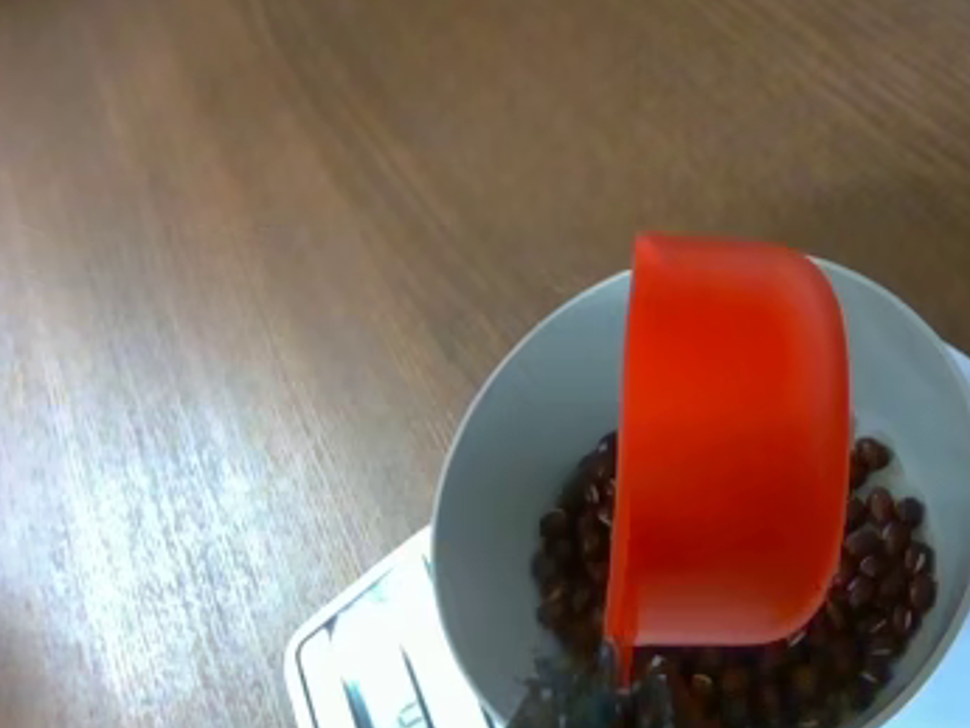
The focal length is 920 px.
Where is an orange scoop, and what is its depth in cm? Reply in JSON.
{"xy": [732, 431], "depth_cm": 9.9}
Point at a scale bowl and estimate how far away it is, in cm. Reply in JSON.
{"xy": [546, 403], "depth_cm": 22.9}
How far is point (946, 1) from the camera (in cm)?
34.6
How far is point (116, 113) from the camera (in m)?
0.535
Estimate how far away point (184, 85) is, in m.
0.522
